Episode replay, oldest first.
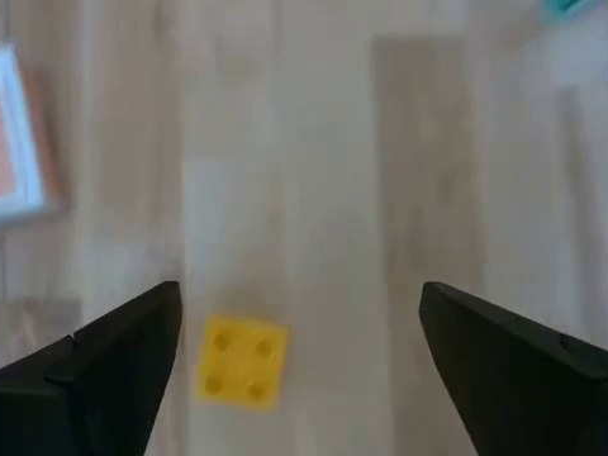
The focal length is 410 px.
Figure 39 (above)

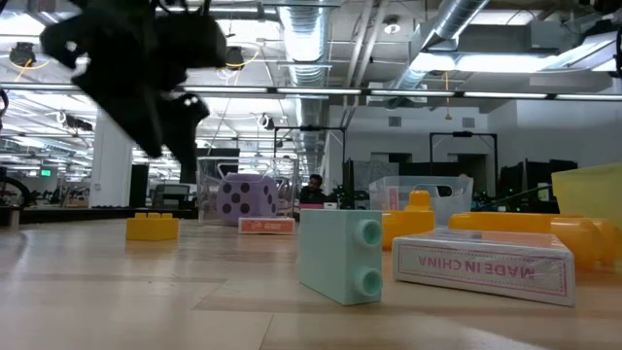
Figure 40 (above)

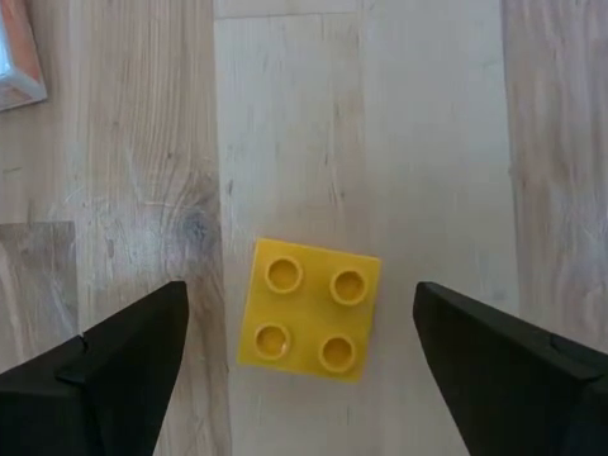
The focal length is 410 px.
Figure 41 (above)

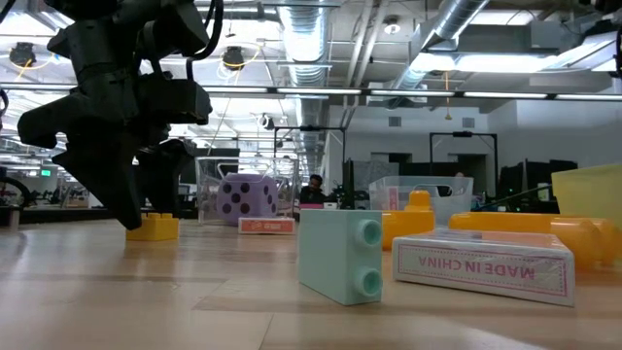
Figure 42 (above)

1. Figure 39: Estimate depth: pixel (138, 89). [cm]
Around 18 cm.
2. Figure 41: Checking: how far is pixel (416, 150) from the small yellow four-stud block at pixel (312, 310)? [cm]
That's roughly 6 cm.
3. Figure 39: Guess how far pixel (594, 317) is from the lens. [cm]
I'd say 20 cm.
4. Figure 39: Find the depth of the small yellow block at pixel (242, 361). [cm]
Roughly 15 cm.
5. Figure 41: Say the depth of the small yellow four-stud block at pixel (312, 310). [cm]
Around 10 cm.
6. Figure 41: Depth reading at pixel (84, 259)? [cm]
That's 12 cm.
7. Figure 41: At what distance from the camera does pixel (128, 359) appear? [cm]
Around 7 cm.
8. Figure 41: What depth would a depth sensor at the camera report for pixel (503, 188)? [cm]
About 13 cm.
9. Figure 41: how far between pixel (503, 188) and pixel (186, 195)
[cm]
That's roughly 9 cm.
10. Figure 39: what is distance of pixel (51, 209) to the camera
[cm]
I'd say 16 cm.
